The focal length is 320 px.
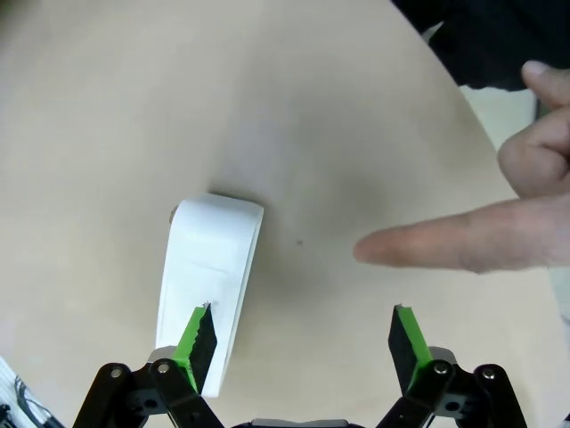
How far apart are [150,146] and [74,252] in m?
0.125

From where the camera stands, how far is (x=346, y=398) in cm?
27.3

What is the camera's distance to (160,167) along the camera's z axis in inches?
9.31

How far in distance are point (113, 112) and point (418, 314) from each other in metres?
0.305

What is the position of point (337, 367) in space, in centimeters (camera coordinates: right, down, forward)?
(4.7, 13.0, 26.6)

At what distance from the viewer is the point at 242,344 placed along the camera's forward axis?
10.37 inches

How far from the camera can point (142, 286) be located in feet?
0.841

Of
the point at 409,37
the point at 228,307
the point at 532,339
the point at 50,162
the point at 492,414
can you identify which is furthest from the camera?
the point at 532,339

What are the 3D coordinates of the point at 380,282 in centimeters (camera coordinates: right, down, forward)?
(7.7, 4.8, 24.9)

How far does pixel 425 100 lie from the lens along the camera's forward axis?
0.724 feet

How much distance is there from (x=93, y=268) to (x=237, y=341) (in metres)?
0.144

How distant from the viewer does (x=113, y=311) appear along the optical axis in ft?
0.862

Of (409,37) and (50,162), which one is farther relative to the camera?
(50,162)

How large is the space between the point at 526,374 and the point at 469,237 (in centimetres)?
33.7

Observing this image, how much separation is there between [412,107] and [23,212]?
36.6 cm

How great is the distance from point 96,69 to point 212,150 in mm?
131

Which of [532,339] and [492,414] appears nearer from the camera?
[492,414]

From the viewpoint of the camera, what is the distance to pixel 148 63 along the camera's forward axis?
0.220 metres

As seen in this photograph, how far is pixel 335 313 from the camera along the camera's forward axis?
0.837 feet

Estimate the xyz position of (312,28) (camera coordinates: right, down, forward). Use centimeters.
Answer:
(2.1, -14.4, 21.3)

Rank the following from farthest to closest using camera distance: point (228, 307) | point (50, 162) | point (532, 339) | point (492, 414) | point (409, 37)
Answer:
point (532, 339) → point (50, 162) → point (409, 37) → point (228, 307) → point (492, 414)

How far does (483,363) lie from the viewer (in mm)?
265

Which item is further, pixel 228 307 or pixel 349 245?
pixel 349 245
